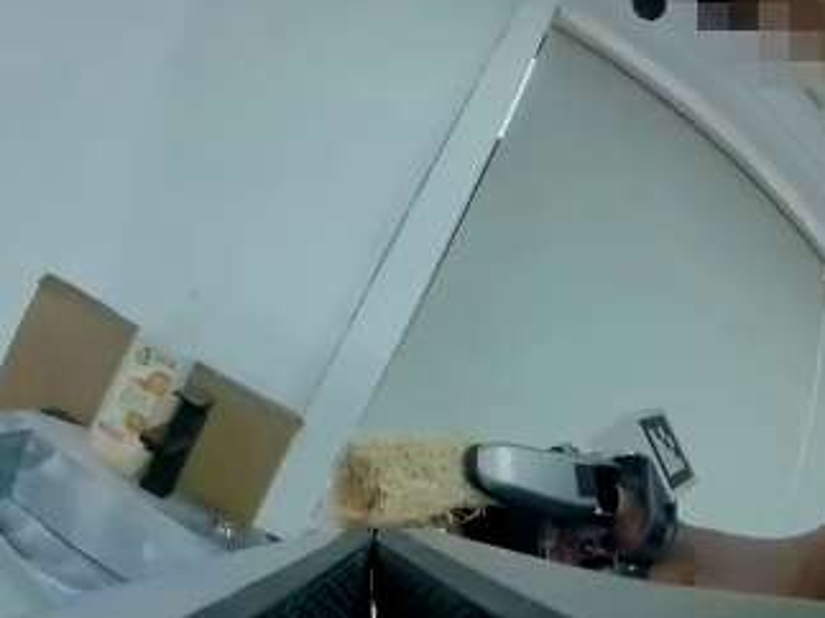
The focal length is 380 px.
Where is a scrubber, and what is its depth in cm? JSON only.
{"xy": [397, 478], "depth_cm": 17.1}
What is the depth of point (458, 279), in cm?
98.8
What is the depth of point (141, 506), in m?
0.477
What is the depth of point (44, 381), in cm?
61.4
